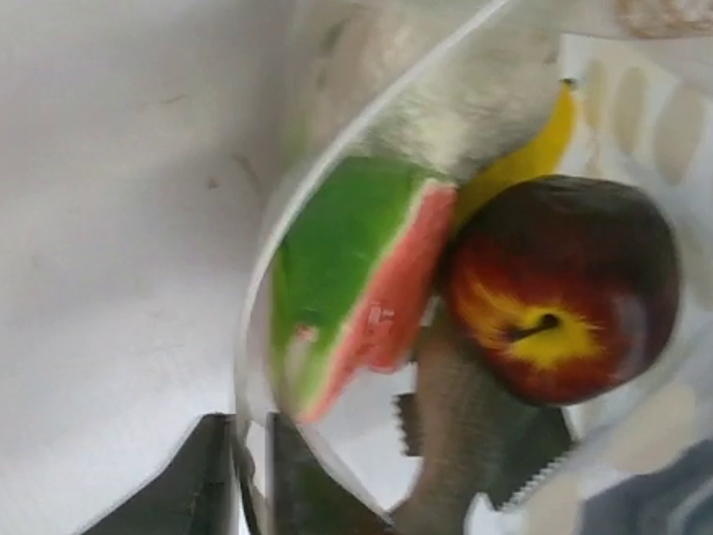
Query: The red-yellow apple at 560,262 width? Report lengths in mm. Leave out the unit.
Result: 63
Query: Depth of the red-yellow apple at 560,262 from the viewer? Report lengths in mm. Leave out the unit.
Result: 195
